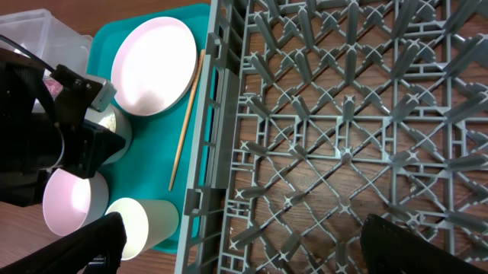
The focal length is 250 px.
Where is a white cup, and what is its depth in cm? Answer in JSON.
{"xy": [149, 215], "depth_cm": 31.3}
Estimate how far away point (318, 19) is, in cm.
35.3
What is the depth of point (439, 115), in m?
0.279
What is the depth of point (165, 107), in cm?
42.2
